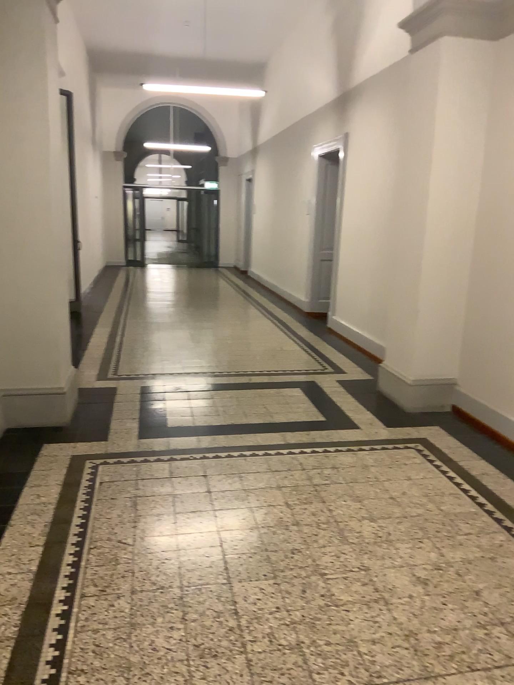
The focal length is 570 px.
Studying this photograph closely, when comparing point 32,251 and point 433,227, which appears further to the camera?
point 433,227

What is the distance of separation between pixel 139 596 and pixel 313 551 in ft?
2.65

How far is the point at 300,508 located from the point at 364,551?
0.46m

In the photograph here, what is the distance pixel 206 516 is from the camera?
2883 mm

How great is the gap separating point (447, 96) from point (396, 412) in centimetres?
240

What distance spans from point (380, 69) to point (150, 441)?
3.62 m

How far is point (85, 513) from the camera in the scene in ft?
9.42

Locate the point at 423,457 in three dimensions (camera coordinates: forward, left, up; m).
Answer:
(3.65, -1.07, -0.79)

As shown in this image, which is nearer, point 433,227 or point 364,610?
point 364,610

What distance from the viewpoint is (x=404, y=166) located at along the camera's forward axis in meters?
4.58

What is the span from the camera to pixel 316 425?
164 inches

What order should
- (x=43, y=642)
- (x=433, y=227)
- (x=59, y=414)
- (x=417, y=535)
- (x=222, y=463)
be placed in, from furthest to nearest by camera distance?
(x=433, y=227) > (x=59, y=414) > (x=222, y=463) > (x=417, y=535) > (x=43, y=642)

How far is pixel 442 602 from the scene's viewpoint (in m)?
2.29

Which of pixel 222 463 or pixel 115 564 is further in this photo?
pixel 222 463

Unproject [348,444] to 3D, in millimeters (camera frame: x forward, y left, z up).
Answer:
(3848, -625, -741)

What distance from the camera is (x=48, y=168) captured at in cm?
374

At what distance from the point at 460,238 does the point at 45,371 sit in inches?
126

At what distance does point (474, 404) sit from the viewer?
4238 millimetres

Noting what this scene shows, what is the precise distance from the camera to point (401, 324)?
184 inches

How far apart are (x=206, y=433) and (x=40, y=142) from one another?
2227mm

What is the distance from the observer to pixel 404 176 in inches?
181

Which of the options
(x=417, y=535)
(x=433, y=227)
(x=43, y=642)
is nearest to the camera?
(x=43, y=642)

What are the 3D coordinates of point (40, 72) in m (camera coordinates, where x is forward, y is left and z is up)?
(3.60, 1.37, 1.67)
